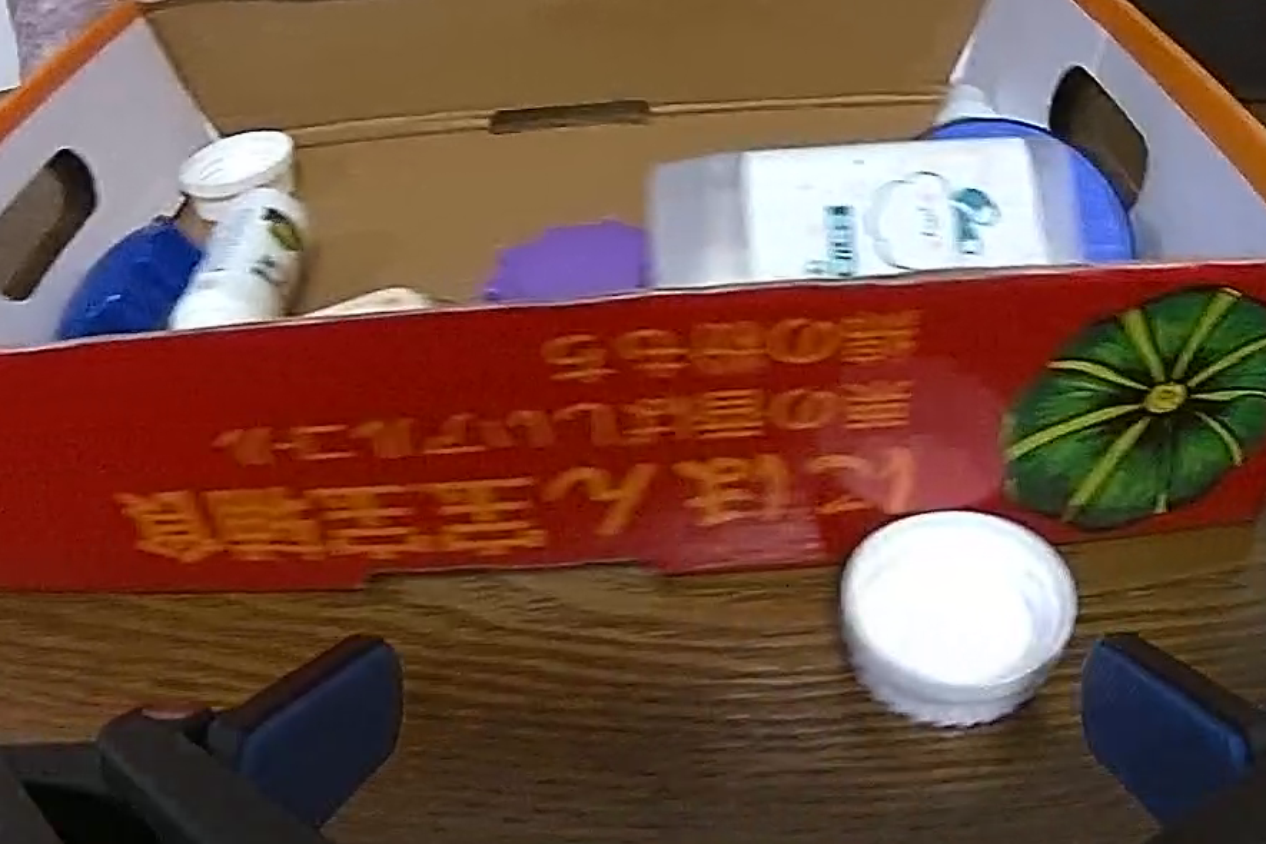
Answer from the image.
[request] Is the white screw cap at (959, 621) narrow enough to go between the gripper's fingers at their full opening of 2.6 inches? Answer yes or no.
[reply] Yes.
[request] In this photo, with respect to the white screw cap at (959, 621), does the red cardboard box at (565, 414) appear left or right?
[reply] Left.
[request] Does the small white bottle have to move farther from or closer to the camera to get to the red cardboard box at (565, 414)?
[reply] Closer.
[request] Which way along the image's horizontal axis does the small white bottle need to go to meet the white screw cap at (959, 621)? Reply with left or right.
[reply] Right.
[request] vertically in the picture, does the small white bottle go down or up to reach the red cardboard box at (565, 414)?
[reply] Down.
